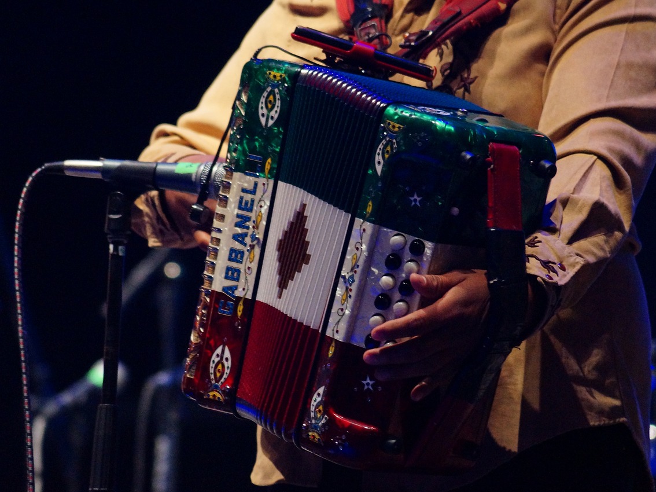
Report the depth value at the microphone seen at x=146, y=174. 1022 millimeters
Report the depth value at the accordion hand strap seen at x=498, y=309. 844 millimeters
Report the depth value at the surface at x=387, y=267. 873 millimeters
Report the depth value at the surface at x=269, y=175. 1000 millimeters
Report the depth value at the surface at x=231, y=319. 1013 millimeters
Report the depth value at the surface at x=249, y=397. 981 millimeters
